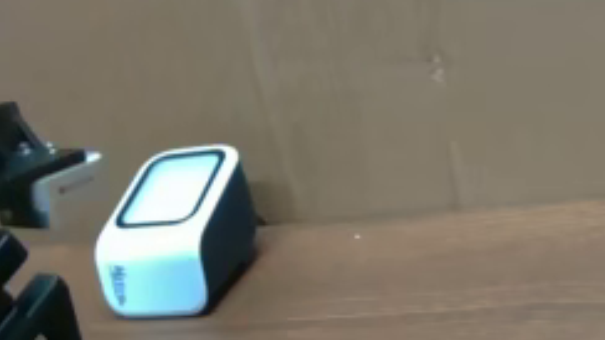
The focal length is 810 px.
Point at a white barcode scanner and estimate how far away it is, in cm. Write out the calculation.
Position in the image: (172, 251)
Endpoints: (98, 243), (255, 223)
Size in pixels = sqrt((255 - 98)**2 + (243 - 223)**2) = 158 px
Physical size ~ 11.7 cm
Depth = focal length * physical size / size in pixels = 810 * 11.7 / 158 = 60.0 cm
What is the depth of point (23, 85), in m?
0.724
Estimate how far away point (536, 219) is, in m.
0.607
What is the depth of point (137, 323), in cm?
58.9
